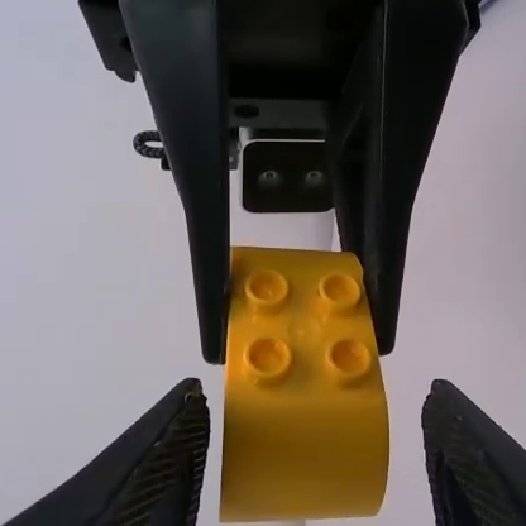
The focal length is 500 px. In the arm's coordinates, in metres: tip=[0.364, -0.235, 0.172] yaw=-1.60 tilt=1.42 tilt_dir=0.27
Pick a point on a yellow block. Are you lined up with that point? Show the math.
Yellow block: at (306, 455)
Spot straight below the gripper: (313, 406)
Error right in the image ≈ -0.003 m
Error up in the image ≈ -0.009 m
Image right, in the arm's axes = (cos(yaw), sin(yaw)) = (cos(-1.60), sin(-1.60)) = (-0.029, -1.000)
Image up, in the arm's axes = (-sin(yaw), cos(yaw)) = (1.000, -0.029)
Move = error right * image right + error up * image up = -0.003 * (-0.029, -1.000) + (-0.009) * (1.000, -0.029) = (-0.009, 0.003) m
Target = tip + move = (0.364, -0.235) + (-0.009, 0.003) = (0.355, -0.232) m
Distance to move = sqrt((-0.009)^2 + 0.003^2) = 0.009 m
Lined up (within 0.02 m)? 0.009 < 0.02, so yes
